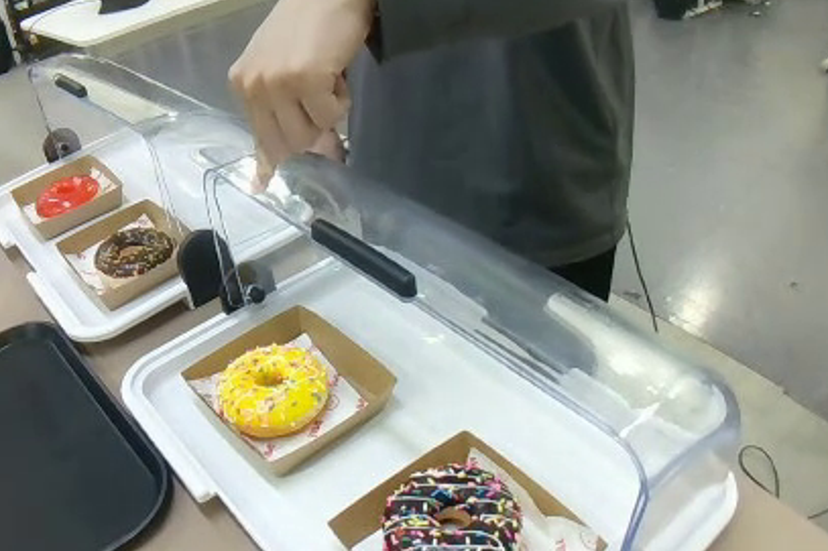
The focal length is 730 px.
If the yellow donut were slid sideways to the nearer side edge of the photo, which edge would it reach, left or right? Answer: Left.
Would lifting the yellow donut straight up in the picture leave it on the right side of the image? Answer: No.
